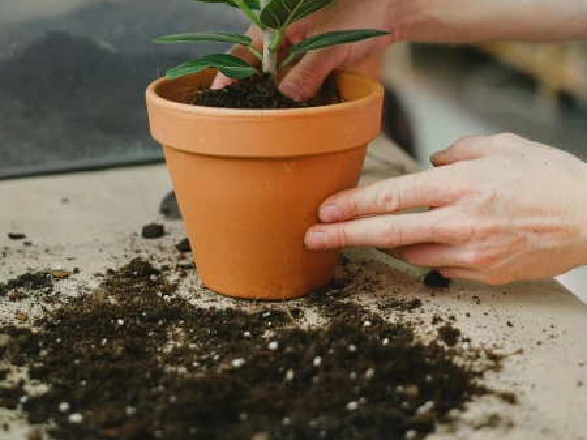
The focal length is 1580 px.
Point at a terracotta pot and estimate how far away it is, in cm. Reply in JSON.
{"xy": [261, 179], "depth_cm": 91.0}
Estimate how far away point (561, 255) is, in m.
0.916
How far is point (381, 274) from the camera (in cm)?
97.2
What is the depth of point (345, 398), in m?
0.816
